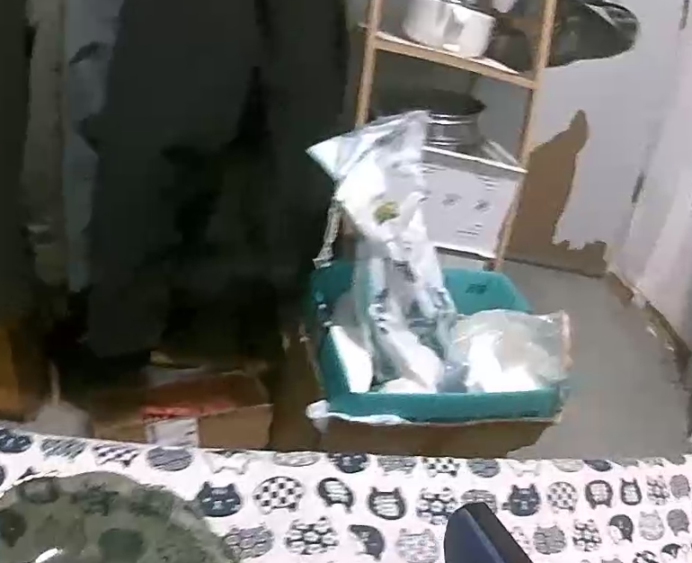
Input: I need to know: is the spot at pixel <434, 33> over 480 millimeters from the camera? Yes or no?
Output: yes
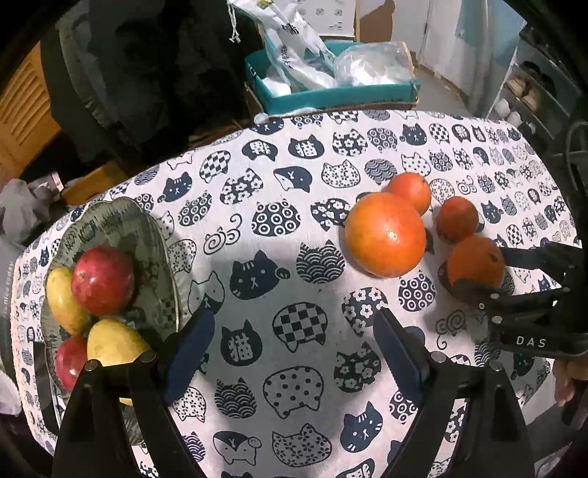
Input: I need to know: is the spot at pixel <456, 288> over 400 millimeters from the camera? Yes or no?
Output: no
